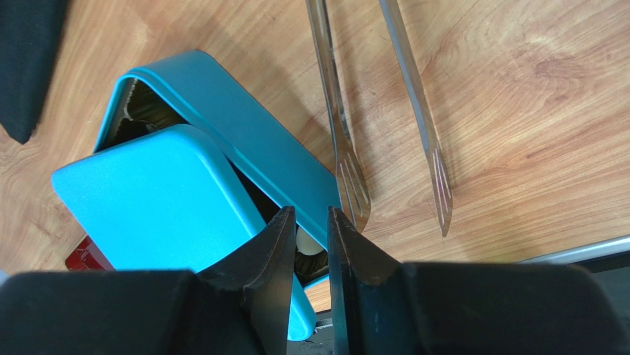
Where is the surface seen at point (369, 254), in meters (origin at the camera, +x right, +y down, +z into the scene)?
(0.016, 0.021, 0.086)

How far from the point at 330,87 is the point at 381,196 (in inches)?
3.42

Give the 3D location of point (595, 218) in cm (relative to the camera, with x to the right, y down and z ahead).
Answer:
(16.9, 2.5, 18.7)

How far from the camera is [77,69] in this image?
0.913ft

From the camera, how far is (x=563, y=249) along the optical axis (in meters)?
0.203

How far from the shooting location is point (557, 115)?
0.167 metres

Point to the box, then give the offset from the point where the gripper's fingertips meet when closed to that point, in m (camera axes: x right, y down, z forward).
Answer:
(243, 137), offset (-0.041, -0.041, 0.048)

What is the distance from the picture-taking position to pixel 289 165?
0.692ft

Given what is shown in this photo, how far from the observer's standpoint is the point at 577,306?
0.030 m

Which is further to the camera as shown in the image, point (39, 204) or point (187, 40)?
point (39, 204)

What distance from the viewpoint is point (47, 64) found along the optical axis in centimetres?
27.8

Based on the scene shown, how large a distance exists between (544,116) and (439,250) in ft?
0.379

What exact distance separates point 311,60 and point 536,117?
0.132 metres

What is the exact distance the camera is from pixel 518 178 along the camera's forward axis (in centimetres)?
19.1

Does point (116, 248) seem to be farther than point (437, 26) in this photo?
Yes

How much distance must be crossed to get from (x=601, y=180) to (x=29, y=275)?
0.240 m

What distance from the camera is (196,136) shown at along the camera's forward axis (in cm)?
17.5

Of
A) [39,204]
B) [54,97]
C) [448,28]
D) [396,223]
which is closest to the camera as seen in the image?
[448,28]
